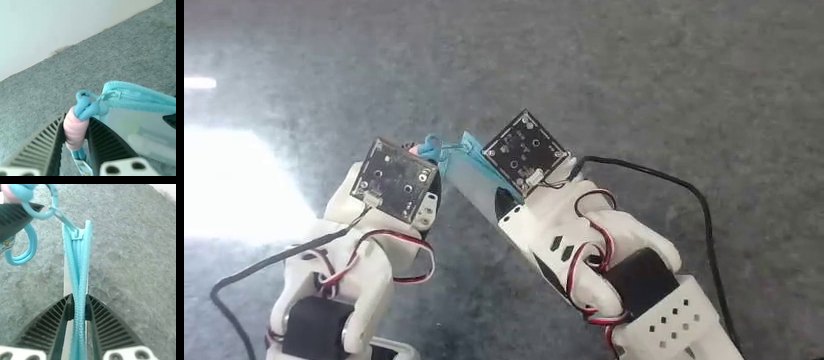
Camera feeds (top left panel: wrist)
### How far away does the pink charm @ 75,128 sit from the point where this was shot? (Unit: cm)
~10.7 centimetres.

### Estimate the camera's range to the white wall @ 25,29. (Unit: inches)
~15.8 inches.

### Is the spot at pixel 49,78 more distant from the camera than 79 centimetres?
No.

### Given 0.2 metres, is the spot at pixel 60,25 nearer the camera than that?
No.

